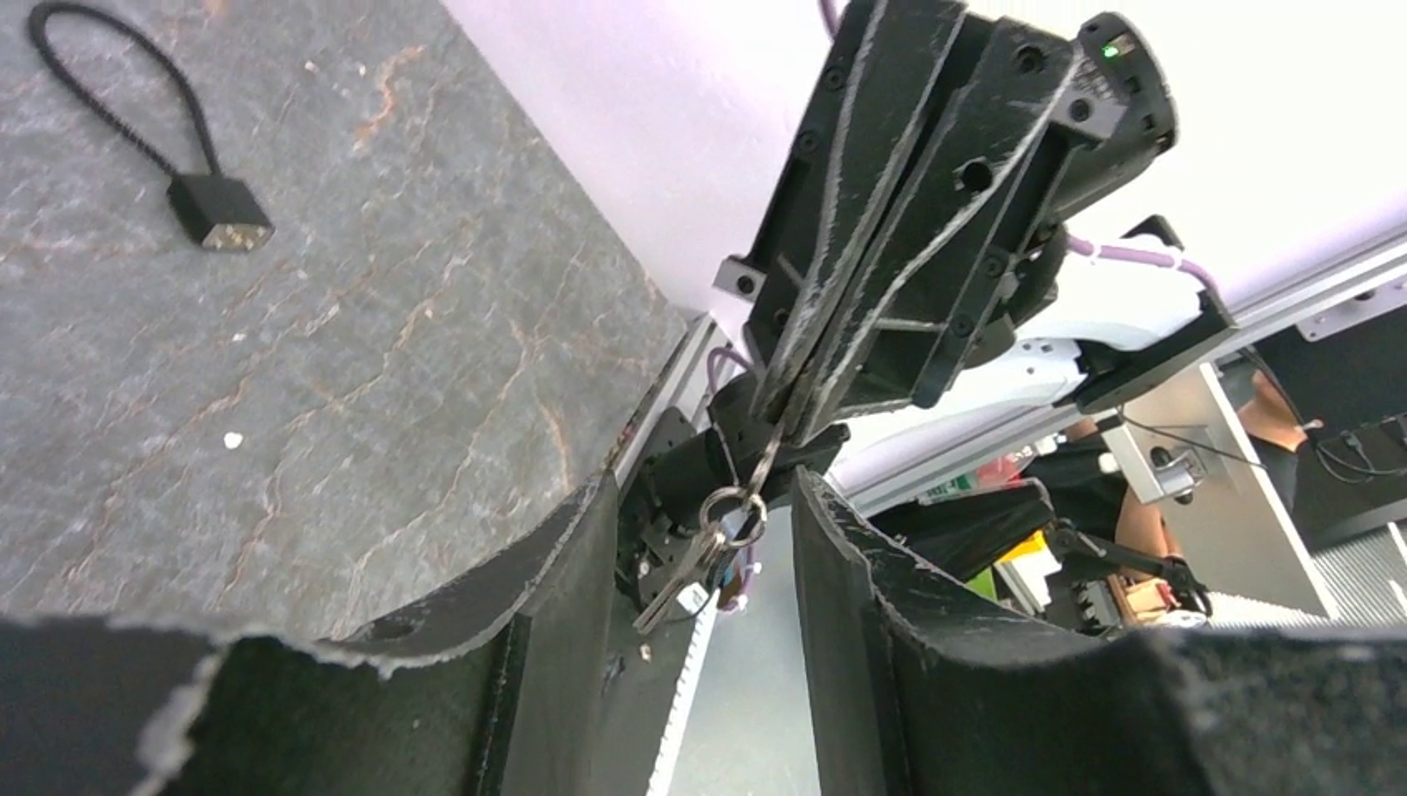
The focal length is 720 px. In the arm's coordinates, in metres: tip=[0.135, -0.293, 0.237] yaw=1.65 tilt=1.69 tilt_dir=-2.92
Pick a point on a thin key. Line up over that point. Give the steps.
Thin key: at (661, 601)
Spot straight below the gripper: (198, 788)
Error right in the image: about 0.202 m
Error up in the image: about 0.176 m
Image right, in the arm's axes = (cos(yaw), sin(yaw)) = (cos(1.65), sin(1.65)) = (-0.079, 0.997)
Image up, in the arm's axes = (-sin(yaw), cos(yaw)) = (-0.997, -0.079)
Move = error right * image right + error up * image up = 0.202 * (-0.079, 0.997) + 0.176 * (-0.997, -0.079) = (-0.191, 0.187) m
New position = tip + move = (0.135, -0.293) + (-0.191, 0.187) = (-0.056, -0.106) m
Length of the move = sqrt((-0.191)^2 + 0.187^2) = 0.267 m
Already lined up (within 0.02 m)? 0.267 >= 0.02, so no
